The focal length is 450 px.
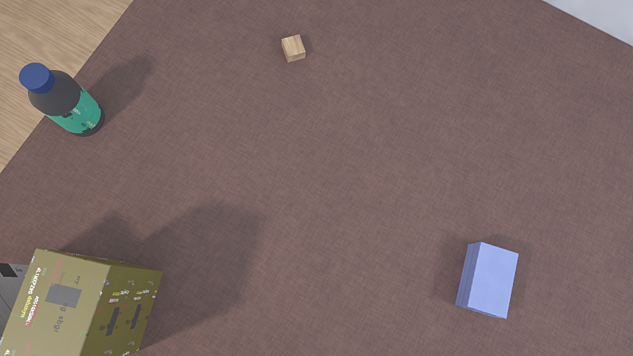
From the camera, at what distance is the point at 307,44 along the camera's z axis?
629mm

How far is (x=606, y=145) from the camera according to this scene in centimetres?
62.4

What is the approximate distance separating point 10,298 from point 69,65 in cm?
139.1

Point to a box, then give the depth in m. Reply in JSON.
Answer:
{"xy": [80, 306], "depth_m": 0.369}

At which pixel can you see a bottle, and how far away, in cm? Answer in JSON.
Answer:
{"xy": [62, 99], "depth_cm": 49.0}

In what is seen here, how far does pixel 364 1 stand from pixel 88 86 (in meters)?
0.403

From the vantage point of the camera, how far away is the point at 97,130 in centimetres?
57.6

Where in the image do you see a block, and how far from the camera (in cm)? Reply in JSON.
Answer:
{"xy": [487, 280], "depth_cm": 52.9}

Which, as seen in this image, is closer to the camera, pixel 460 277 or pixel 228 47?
pixel 460 277

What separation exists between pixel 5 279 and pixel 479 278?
1.692 ft

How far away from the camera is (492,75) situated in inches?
25.10

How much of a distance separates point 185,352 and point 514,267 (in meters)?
0.404

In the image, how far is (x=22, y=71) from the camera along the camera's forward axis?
463mm

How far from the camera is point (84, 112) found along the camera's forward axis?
0.530 meters

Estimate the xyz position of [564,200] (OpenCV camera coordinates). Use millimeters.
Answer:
(335, 31, 601)

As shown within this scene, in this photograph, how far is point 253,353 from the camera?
0.528 meters

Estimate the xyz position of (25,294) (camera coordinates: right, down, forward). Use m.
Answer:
(-0.241, 0.097, 0.368)

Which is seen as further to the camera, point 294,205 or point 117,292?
point 294,205

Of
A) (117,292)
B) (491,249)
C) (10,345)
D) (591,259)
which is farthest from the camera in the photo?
(591,259)

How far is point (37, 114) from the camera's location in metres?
1.537
